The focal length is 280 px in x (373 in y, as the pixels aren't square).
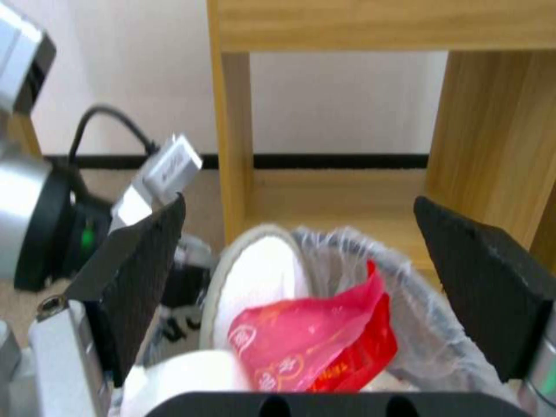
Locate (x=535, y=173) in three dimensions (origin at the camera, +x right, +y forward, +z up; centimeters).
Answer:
(46.3, 50.3, 4.3)

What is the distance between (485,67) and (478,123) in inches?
3.60

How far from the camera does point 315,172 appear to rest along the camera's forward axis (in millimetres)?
846

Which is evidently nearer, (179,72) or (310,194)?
(310,194)

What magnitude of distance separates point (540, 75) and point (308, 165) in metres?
0.729

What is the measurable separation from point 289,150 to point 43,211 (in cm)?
99.7

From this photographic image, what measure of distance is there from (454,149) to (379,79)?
37.3cm

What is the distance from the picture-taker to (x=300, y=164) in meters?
1.130

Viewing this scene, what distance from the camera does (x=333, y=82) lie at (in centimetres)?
101.8

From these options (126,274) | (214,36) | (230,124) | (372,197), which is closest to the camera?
(126,274)

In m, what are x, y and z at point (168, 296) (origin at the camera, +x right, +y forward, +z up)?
(-0.072, 0.181, -0.044)

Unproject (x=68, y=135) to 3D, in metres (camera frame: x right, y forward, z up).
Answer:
(-0.845, 1.108, 0.209)

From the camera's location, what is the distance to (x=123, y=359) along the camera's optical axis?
7.6cm

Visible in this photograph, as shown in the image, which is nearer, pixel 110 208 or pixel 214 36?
pixel 110 208

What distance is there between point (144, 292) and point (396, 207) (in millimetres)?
706

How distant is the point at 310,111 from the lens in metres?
1.059

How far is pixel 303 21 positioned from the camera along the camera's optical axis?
1.320ft

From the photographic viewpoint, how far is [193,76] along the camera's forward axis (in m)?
1.020

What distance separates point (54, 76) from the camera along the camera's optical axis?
1030 millimetres

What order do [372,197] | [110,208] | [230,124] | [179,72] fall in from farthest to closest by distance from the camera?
[179,72] → [372,197] → [230,124] → [110,208]

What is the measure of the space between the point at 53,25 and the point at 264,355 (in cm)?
126.7

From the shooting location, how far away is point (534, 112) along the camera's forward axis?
0.501m
